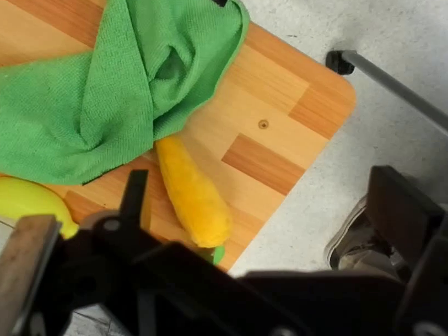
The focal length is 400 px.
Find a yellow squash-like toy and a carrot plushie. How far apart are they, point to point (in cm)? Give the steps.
Yellow squash-like toy: at (19, 199), depth ≈ 33.4 cm
Carrot plushie: at (193, 193), depth ≈ 31.5 cm
Gap across the image ≈ 14.4 cm
Depth gap = 33.4 - 31.5 = 1.9 cm
Total distance = √(gap across the image² + depth gap²) = √(14.4² + 1.9²) = 14.5 cm
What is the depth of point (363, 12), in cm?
89.4
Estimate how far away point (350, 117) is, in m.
1.002
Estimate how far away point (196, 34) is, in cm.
28.4
